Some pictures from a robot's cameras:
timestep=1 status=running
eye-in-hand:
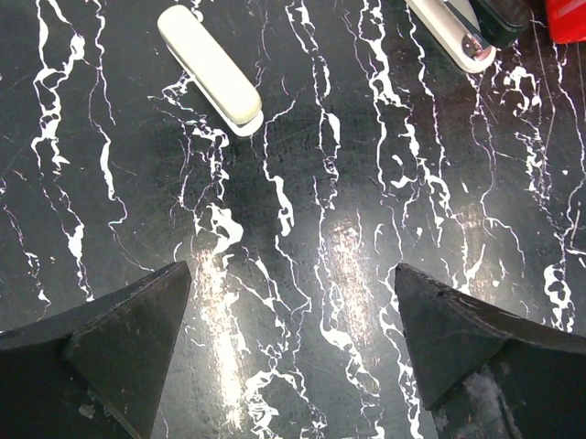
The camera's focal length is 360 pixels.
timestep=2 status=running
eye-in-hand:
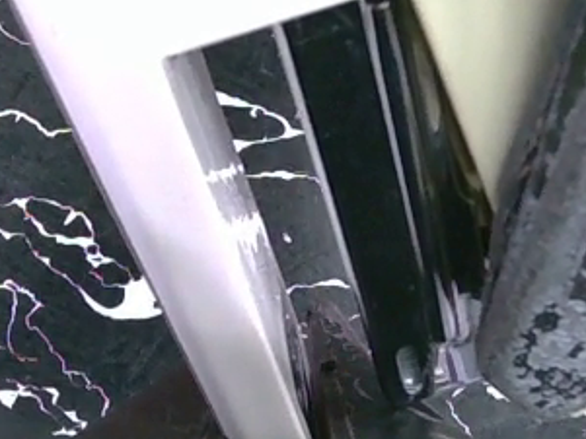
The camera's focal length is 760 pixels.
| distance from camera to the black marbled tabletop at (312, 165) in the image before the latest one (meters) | 0.315 |
